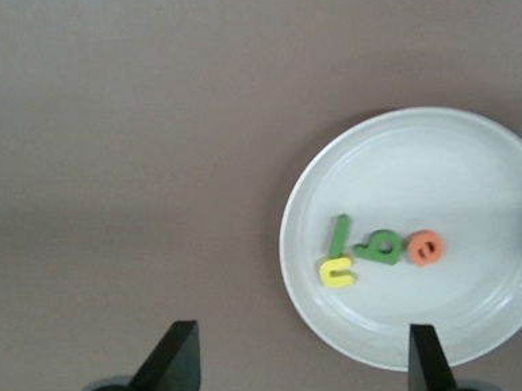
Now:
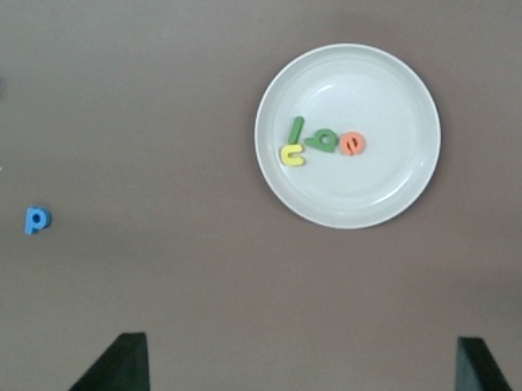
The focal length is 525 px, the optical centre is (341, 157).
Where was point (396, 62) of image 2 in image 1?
[500, 134]
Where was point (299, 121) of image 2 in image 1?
[344, 221]
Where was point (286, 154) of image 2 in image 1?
[326, 273]
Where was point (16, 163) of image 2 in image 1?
out of view
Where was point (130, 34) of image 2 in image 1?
[61, 101]
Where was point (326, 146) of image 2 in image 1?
[387, 256]
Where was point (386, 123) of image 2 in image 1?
[475, 217]
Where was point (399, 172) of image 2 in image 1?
[496, 285]
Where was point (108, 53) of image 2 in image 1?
[29, 132]
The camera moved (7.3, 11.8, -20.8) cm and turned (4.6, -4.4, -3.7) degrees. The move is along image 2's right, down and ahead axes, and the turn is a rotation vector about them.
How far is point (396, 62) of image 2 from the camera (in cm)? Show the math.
Match in image 1: (500, 134)
Lens distortion: small
With the camera's turn undone = (500, 134) rotated by (-4.6, 4.4, 3.7) degrees = (545, 188)
Shift in x = 545 - 396 = 149 px
Pixels from centre = 545 - 341 = 204 px
Depth = (focal length · move right - pixels from centre · move ahead) / shift = (525 · 7.3 - 204 · (-20.8)) / 149 = (3832.5 - (-4243.2)) / 149 = 8075.7 / 149 = 54.2 cm
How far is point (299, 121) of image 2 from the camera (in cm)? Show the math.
Match in image 1: (344, 221)
Lens distortion: small
With the camera's turn undone = (344, 221) rotated by (-4.6, 4.4, 3.7) degrees = (379, 266)
Shift in y = 266 - 121 = 145 px
Pixels from centre = 266 - 157 = 109 px
Depth = (focal length · move down - pixels from centre · move ahead) / shift = (525 · 11.8 - 109 · (-20.8)) / 145 = (6195 - (-2267.2)) / 145 = 8462.2 / 145 = 58.4 cm
